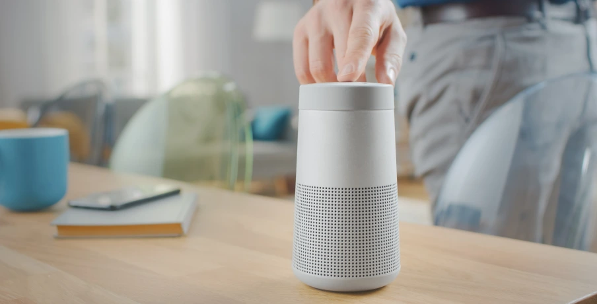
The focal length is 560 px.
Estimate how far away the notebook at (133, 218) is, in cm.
60.3
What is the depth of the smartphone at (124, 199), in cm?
70.1
